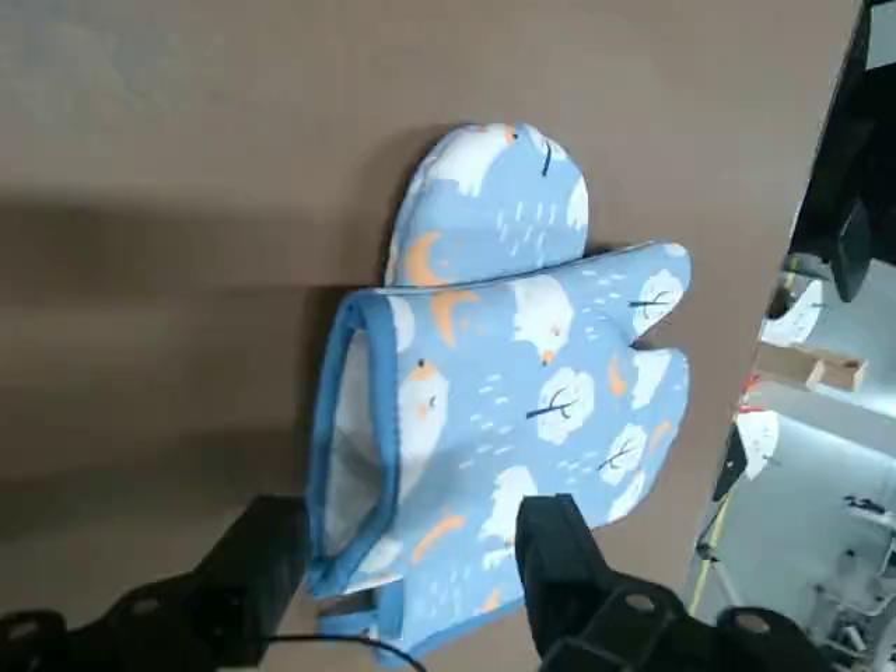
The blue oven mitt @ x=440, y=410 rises 0.048 m from the table.
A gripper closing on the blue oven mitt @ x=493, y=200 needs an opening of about 0.061 m.
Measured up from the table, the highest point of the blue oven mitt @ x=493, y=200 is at 0.023 m.
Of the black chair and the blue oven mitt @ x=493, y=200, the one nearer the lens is the blue oven mitt.
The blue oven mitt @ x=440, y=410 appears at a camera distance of 0.200 m.
